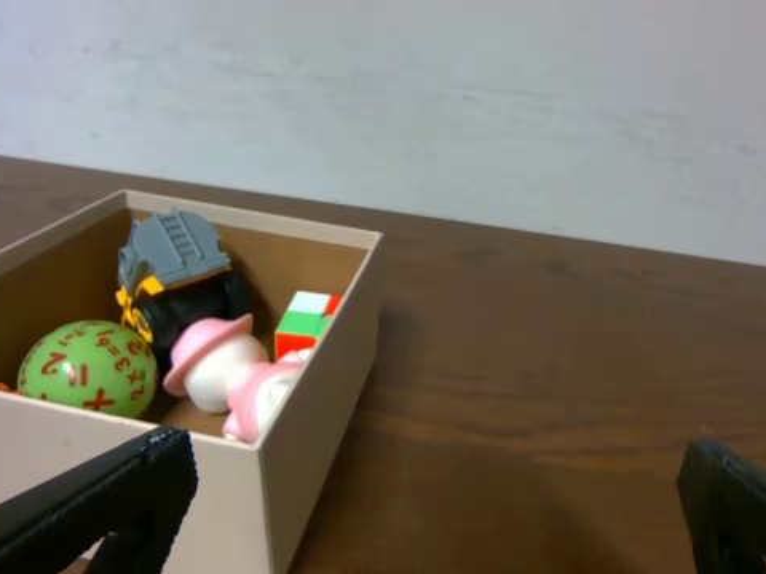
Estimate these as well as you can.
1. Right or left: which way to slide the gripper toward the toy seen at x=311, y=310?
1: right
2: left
2
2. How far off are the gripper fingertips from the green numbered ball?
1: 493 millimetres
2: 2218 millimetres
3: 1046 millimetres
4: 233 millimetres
4
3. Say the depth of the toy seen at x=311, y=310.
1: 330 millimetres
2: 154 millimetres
1
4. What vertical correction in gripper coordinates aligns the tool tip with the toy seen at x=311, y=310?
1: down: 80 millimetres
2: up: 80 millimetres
1
